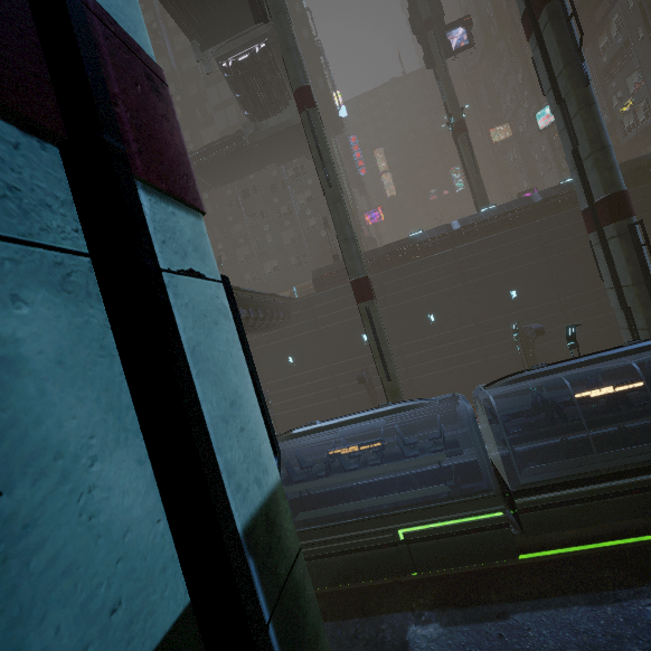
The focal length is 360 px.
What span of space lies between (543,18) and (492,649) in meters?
22.2

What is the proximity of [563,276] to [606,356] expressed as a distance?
59.6ft

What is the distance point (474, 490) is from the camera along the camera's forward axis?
12527 millimetres

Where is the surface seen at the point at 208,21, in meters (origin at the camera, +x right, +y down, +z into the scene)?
(-7.30, -18.99, 22.95)

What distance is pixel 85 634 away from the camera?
105cm

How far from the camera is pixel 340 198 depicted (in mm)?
16241

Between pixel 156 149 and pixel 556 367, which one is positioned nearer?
pixel 156 149

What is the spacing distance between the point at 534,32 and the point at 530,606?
71.1 ft

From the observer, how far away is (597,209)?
14743 mm

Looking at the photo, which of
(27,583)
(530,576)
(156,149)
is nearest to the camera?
(27,583)

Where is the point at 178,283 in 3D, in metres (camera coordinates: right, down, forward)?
(-0.85, -0.24, 2.08)

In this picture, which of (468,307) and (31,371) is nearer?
(31,371)

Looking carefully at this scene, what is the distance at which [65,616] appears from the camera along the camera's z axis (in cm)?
101

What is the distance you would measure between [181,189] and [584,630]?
43.8 ft

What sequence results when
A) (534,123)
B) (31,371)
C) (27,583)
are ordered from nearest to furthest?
(27,583), (31,371), (534,123)

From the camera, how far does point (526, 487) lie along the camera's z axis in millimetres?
10502

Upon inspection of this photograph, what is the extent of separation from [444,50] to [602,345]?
26648 mm

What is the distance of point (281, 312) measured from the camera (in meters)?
27.7

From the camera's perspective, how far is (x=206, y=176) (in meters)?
34.5

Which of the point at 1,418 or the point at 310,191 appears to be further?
the point at 310,191

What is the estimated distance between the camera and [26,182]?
1.34 m

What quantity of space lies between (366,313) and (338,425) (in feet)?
17.8

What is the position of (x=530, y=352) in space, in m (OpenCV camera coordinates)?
(14.93, 2.01, 25.85)
